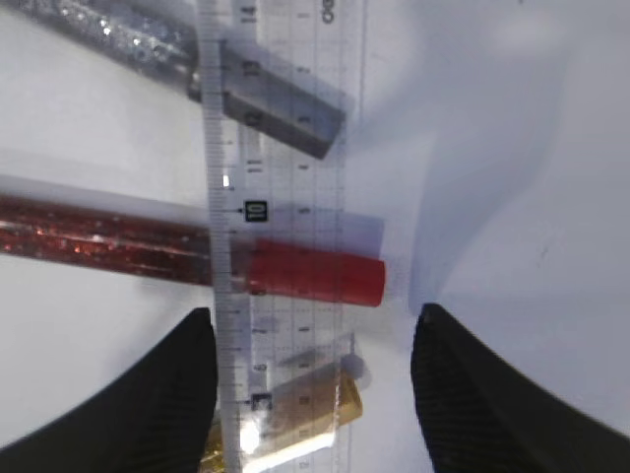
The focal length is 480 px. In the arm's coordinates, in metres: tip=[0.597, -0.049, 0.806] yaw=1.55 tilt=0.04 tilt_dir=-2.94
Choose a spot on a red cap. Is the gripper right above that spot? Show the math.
Red cap: pixel (315, 277)
Going straight down, the gripper lands at: (312, 319)
Offset right in the picture ≈ 0.001 m
Offset up in the picture ≈ 0.012 m
Picture right, in the arm's axes = (cos(yaw), sin(yaw)) = (cos(1.55), sin(1.55)) = (0.021, 1.000)
Picture up, in the arm's axes = (-sin(yaw), cos(yaw)) = (-1.000, 0.021)
Move = offset right × picture right + offset up × picture up = 0.001 × (0.021, 1.000) + 0.012 × (-1.000, 0.021) = (-0.012, 0.001) m
Target = tip + move = (0.597, -0.049) + (-0.012, 0.001) = (0.585, -0.048) m
Distance to move = √((-0.012)² + 0.001²) = 0.012 m
Lined up (within 0.02 m)? 0.012 < 0.02, so yes
